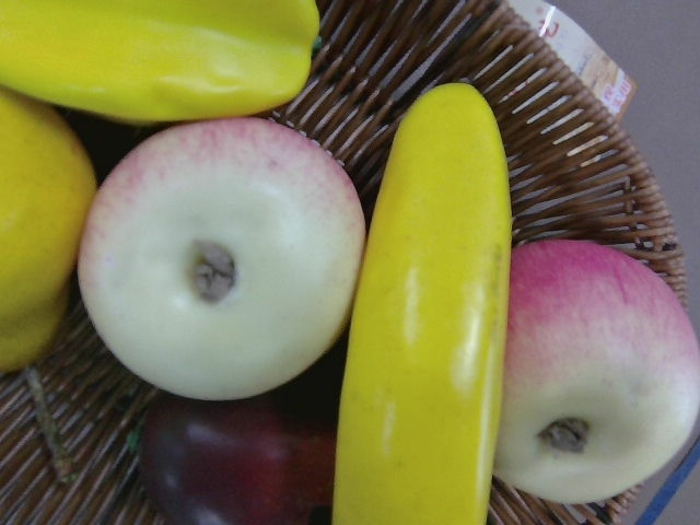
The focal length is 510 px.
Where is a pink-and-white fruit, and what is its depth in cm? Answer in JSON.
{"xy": [602, 382], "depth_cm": 13.3}
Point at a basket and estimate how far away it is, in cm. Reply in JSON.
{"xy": [582, 183], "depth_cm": 18.4}
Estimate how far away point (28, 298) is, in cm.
12.7
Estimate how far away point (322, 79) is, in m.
0.183
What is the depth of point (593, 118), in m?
0.166
